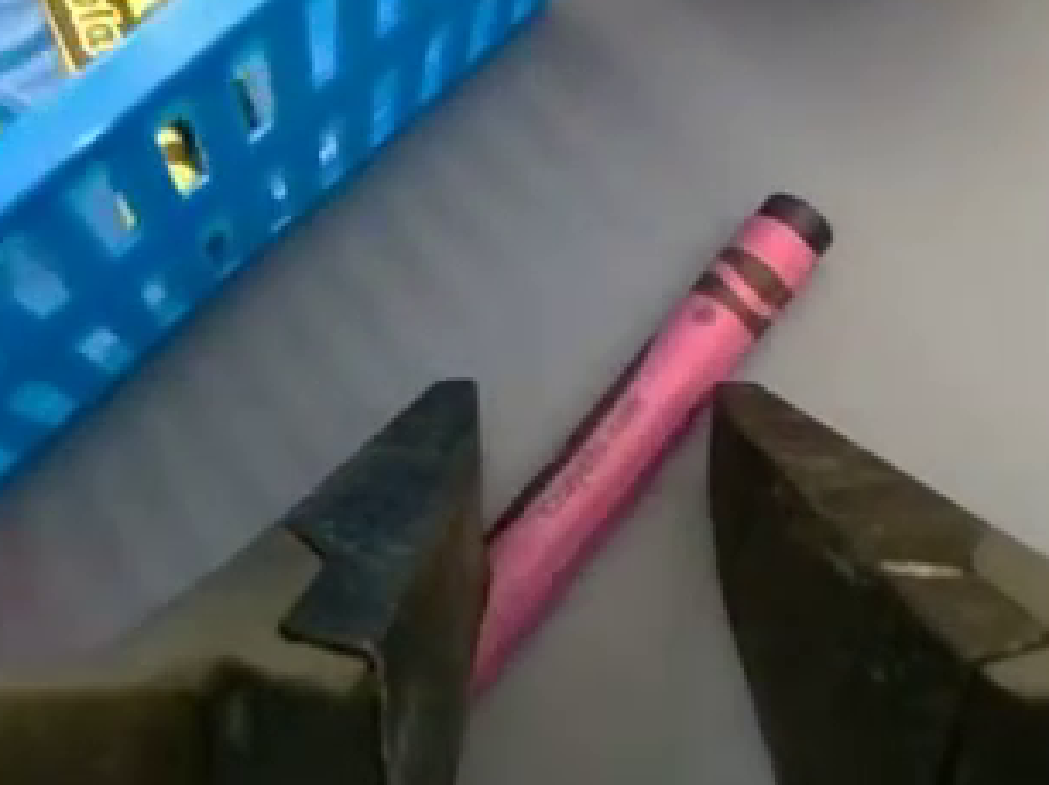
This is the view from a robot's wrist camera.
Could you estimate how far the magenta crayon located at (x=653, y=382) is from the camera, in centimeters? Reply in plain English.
The distance between the lens and the magenta crayon located at (x=653, y=382) is 10.2 centimeters.
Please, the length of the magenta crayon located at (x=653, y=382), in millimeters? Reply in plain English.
The maximum extent of the magenta crayon located at (x=653, y=382) is roughly 49 millimeters.
